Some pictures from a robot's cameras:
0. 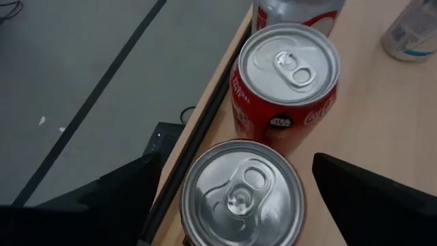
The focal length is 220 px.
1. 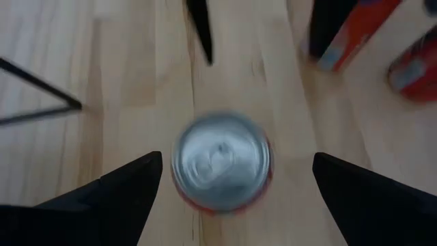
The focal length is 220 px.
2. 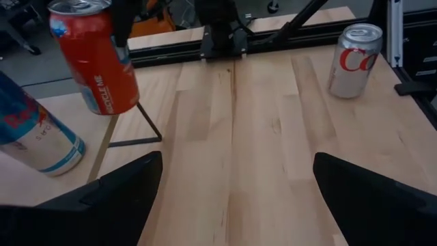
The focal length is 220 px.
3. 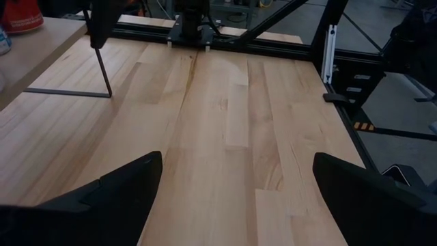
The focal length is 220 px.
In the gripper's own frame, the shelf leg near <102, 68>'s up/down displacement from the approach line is 1.6 cm up.
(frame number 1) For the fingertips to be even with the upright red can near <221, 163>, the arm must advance 1.0 cm.
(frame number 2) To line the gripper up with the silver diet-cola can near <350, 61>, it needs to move 20.4 cm right.
